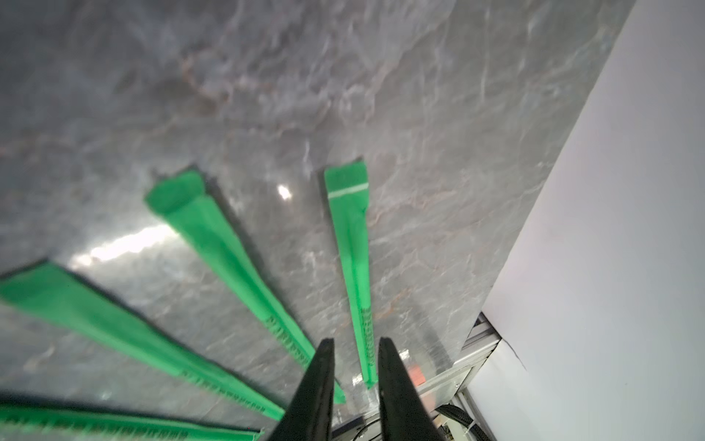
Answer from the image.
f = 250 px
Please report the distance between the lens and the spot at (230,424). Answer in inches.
7.0 in
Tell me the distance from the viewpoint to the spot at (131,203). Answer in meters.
0.063 m
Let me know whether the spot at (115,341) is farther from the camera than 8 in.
no
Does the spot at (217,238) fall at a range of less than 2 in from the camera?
no
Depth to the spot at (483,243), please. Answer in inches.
5.7 in
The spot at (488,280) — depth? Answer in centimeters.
18.3 cm
